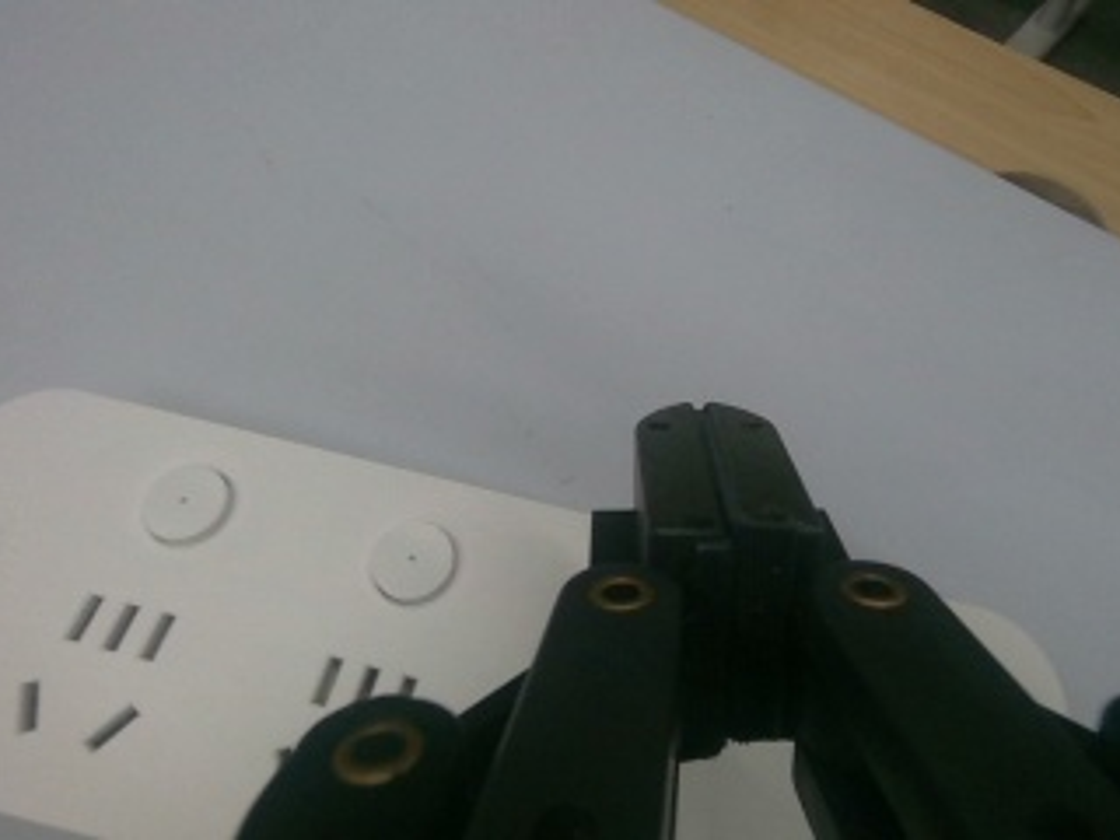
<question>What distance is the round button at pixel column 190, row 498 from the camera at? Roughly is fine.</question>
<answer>around 13 cm</answer>
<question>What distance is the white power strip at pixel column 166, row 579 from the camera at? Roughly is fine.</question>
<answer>around 13 cm</answer>
